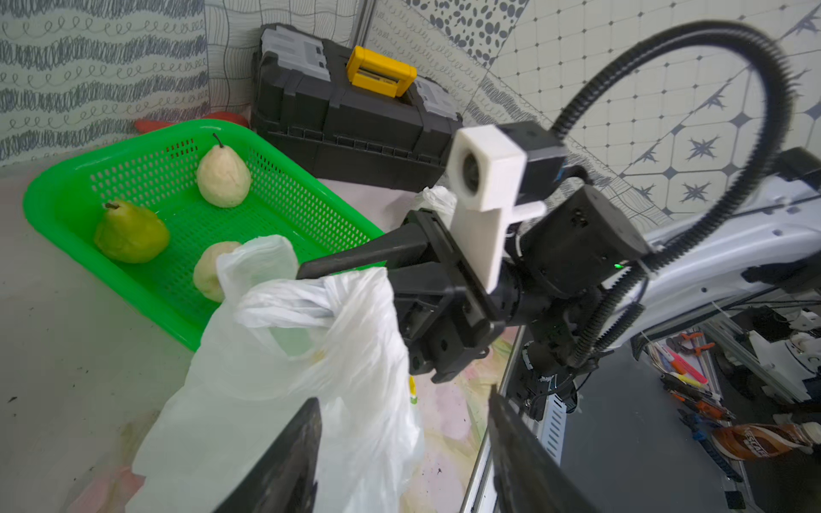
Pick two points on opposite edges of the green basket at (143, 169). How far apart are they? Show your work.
Physical span ~ 27.8 cm
Opposite edges: (131, 304), (262, 138)
Span in the image = sqrt((262 - 131)**2 + (304 - 138)**2) = 211 px
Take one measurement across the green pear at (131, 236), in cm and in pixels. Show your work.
Physical span ~ 6.5 cm
Opposite edges: (123, 262), (142, 207)
Span in the image = sqrt((142 - 123)**2 + (262 - 207)**2) = 58 px
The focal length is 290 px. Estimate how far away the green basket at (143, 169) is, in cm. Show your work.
Depth = focal length * physical span / span in the image = 290 * 27.8 / 211 = 38.2 cm
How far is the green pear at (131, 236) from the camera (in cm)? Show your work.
Depth = focal length * physical span / span in the image = 290 * 6.5 / 58 = 32.5 cm
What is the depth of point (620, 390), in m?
0.628
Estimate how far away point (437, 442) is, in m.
0.410
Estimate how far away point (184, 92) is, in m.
0.507
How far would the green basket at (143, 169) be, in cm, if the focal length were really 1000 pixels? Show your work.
Depth = focal length * physical span / span in the image = 1000 * 27.8 / 211 = 131.8 cm
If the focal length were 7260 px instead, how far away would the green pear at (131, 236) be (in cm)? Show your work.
Depth = focal length * physical span / span in the image = 7260 * 6.5 / 58 = 813.6 cm
